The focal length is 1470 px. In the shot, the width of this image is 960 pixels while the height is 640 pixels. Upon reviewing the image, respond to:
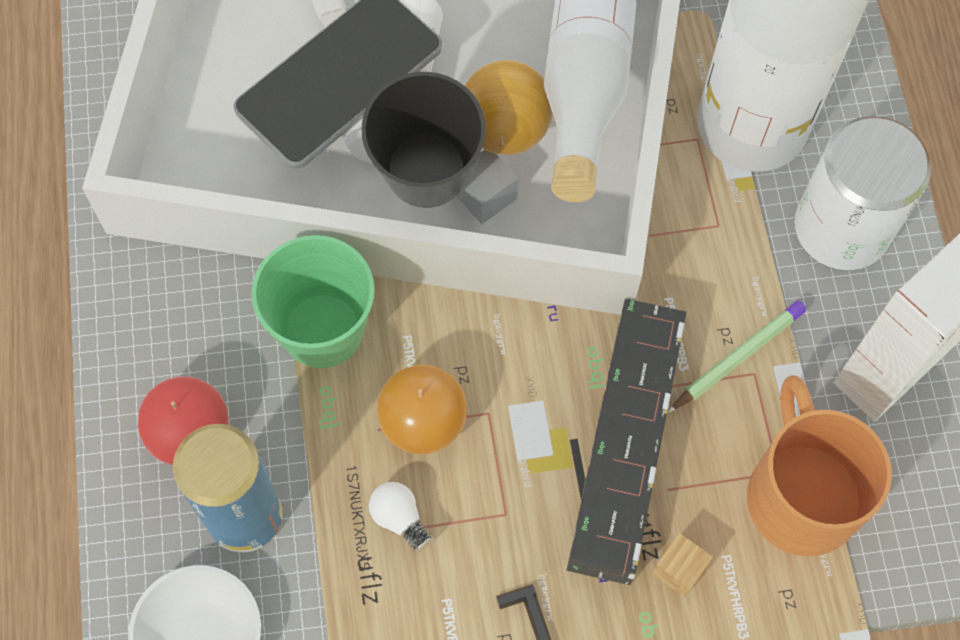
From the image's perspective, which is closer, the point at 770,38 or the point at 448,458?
the point at 770,38

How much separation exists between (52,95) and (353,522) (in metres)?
1.041

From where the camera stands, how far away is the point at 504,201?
1.105 m

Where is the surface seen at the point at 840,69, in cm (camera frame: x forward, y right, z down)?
(117.1, 28.8, -20.0)

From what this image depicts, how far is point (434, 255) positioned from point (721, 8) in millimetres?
342

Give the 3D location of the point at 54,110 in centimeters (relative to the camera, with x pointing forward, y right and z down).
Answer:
(185.2, -53.8, -26.5)

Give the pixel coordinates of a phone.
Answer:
(335,78)

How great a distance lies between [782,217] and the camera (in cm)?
112.1

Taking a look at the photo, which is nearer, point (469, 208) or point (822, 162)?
point (822, 162)

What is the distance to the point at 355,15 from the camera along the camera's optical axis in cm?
111.2

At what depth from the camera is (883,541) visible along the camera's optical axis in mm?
1028

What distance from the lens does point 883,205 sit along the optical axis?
100.5cm

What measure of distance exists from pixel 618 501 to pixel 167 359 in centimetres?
34.6

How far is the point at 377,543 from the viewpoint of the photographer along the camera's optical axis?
1022 mm

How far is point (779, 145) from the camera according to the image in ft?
3.596

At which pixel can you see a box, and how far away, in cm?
(907, 336), 93.9 cm

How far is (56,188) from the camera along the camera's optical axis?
181.1 cm

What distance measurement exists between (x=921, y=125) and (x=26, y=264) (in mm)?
1125

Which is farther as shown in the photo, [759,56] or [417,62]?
[417,62]
